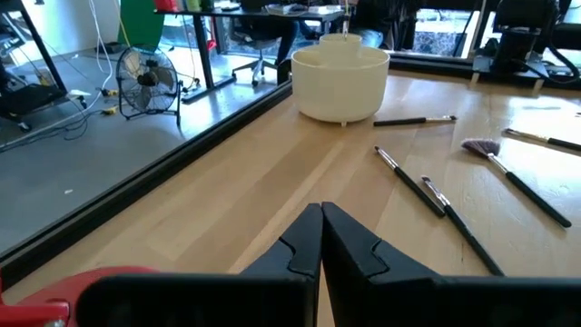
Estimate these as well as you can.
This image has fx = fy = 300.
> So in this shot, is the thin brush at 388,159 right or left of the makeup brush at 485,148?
left
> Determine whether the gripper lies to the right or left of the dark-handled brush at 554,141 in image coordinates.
left
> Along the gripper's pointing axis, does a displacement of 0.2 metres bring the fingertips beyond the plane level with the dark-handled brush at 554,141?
no
